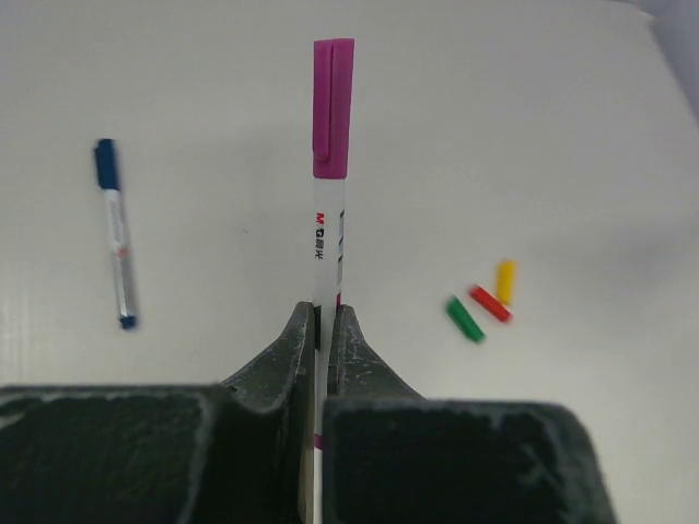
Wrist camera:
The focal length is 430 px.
> Find the distance between the point at (568, 324) and the point at (36, 255).
A: 435 mm B: 954 mm
A
> Let me know the depth of the point at (72, 160).
A: 38 mm B: 76 mm C: 309 mm D: 153 mm
C
> Given the point at (97, 73) and the point at (561, 178), return the one closer to the camera.
A: the point at (97, 73) B: the point at (561, 178)
A
> Can you estimate how far the point at (561, 178) is from the point at (142, 283)?
A: 427 mm B: 698 mm
A
> From the camera's point of view, is the point at (36, 255) or the point at (543, 106) farther away?
A: the point at (36, 255) B: the point at (543, 106)
B
